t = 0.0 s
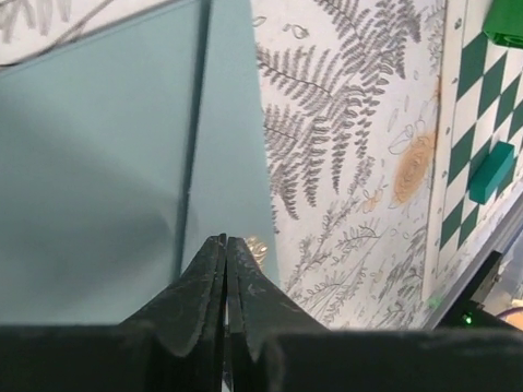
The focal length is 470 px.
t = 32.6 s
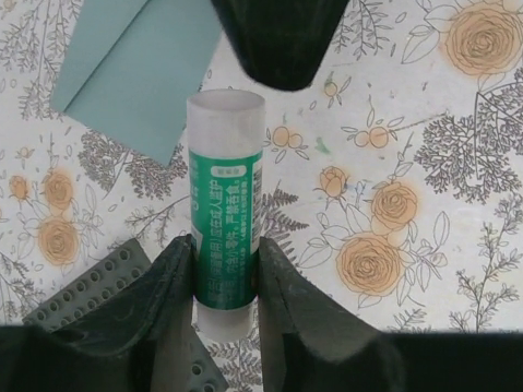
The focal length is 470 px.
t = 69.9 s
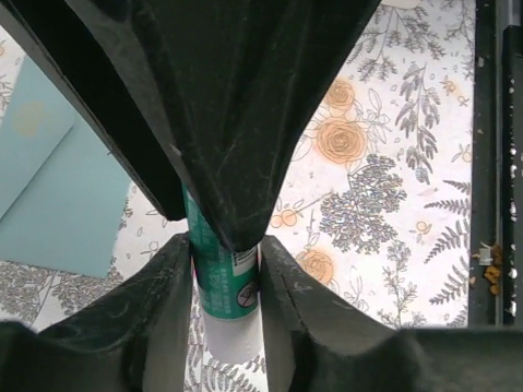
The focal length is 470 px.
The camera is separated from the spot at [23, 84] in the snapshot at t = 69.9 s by 14.4 inches.
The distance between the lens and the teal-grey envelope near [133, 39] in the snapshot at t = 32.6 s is 12.9 inches.
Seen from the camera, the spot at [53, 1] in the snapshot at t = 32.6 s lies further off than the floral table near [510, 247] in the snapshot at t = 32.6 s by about 2.5 inches.
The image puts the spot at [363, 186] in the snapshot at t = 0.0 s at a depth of 9.9 inches.
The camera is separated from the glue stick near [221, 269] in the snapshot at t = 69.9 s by 5.1 inches.
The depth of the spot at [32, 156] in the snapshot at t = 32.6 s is 14.3 inches.
